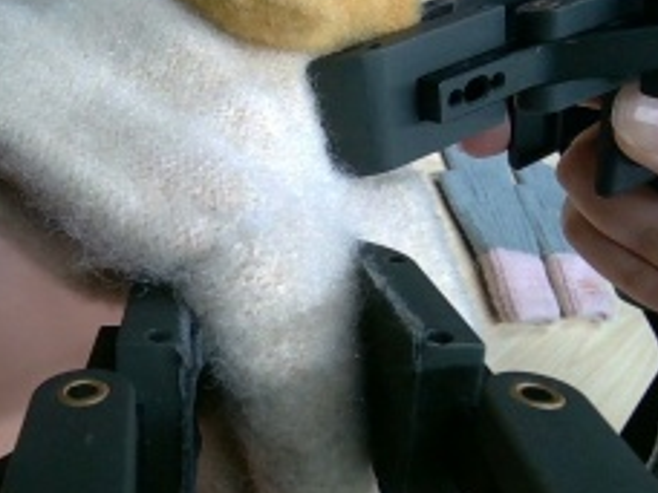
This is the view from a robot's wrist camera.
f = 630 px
**Report the depth value at the glove near (183, 197). Round it. Write numbers in words.**
eight centimetres

**Who is nearer to the camera, the surface at (15, 307) or the surface at (191, 211)?**
the surface at (191, 211)

**How far from the camera would you say the surface at (189, 234) is? Round it. Write numbers in words.**
eight centimetres

**Along the viewing direction, how far away is the surface at (217, 177)? Round it. Write numbers in words.**
nine centimetres

**What depth does the camera see the surface at (555, 70) at? Round it. Write numbers in words.**
thirteen centimetres

**How far does the surface at (212, 70) lie from the point of view of this shot? Round it. Write numbers in words.**
eleven centimetres

